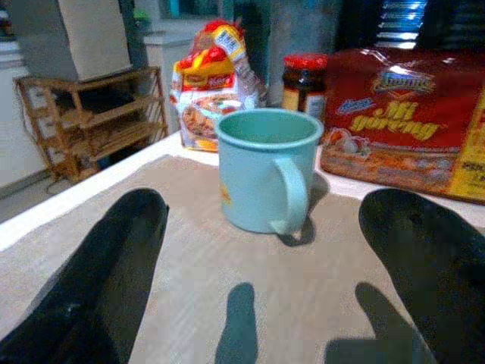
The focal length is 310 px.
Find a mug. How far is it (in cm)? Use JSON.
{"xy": [265, 169], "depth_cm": 21.0}
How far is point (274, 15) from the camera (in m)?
0.391
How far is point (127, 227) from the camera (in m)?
0.073
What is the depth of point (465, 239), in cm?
6.6
